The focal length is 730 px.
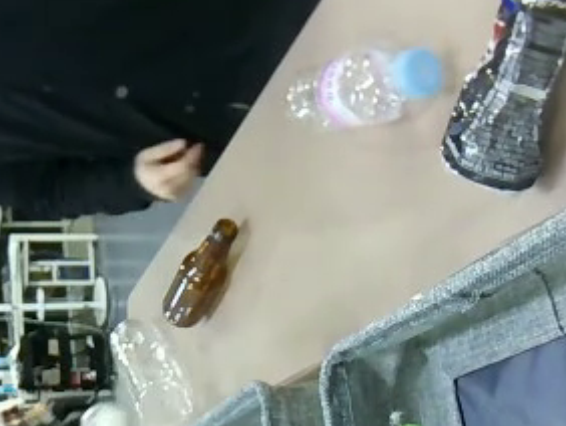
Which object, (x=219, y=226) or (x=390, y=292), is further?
(x=219, y=226)

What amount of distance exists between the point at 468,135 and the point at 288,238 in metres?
0.350

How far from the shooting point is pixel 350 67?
1.666ft

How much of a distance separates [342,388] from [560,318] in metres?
0.150

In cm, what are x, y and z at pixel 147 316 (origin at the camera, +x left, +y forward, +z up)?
(21.8, 116.2, -16.7)

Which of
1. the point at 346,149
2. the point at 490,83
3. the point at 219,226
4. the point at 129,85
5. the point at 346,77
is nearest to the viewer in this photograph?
the point at 490,83

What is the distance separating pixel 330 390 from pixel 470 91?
0.203m

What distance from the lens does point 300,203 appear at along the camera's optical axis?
2.254 ft

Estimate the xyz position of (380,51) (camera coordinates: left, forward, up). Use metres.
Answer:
(-0.075, 0.545, 0.122)

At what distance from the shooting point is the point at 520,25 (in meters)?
0.353

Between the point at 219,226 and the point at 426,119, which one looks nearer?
the point at 426,119

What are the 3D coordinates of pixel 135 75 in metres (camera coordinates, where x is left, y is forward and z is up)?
(0.191, 0.949, 0.184)

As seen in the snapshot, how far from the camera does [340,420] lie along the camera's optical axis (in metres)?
0.453

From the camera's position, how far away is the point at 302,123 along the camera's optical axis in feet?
2.247

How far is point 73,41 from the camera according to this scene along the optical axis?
896 millimetres

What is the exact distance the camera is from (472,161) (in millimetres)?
385

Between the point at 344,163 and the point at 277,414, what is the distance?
217 mm

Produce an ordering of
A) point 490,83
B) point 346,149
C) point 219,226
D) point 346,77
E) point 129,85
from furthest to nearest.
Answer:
point 129,85
point 219,226
point 346,149
point 346,77
point 490,83

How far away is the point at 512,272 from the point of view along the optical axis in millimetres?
333

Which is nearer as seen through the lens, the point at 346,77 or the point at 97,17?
the point at 346,77

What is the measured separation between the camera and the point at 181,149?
104.4 cm

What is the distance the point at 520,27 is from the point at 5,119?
2.403 ft

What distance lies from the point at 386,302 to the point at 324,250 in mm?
109
